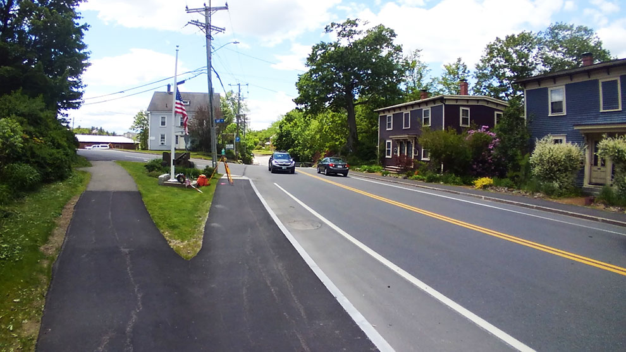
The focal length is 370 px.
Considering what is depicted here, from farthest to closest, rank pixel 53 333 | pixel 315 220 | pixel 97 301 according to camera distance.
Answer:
1. pixel 315 220
2. pixel 97 301
3. pixel 53 333

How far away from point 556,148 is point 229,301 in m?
17.0

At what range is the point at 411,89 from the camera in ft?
171

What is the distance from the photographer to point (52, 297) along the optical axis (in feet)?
15.8

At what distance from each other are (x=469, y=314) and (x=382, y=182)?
67.5ft

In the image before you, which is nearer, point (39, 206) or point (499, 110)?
point (39, 206)

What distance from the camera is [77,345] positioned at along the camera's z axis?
3805 millimetres

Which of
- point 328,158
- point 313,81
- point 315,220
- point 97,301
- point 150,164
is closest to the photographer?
point 97,301

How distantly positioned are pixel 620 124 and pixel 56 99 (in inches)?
1127

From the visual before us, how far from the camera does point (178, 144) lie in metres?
57.2

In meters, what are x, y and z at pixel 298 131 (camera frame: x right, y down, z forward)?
(-2.72, -8.45, 71.44)

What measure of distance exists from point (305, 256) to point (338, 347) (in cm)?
328

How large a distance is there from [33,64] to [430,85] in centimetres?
4524

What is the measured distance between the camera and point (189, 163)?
22.0m

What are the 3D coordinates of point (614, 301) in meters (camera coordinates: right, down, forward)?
(4.02, 1.67, 4.98)

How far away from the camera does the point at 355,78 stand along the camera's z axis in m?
43.0

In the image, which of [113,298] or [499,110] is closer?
[113,298]

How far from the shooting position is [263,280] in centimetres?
585

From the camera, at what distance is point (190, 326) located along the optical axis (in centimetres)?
430

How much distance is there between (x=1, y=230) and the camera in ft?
20.8

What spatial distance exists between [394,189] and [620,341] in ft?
51.7

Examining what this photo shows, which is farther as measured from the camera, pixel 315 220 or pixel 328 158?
pixel 328 158

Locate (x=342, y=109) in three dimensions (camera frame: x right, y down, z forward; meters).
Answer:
(4.17, -9.42, 53.06)
